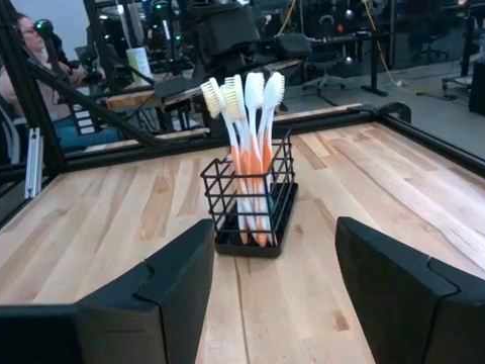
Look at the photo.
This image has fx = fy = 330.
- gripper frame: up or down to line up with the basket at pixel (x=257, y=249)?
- down
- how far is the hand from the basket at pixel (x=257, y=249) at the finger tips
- 25.8 cm
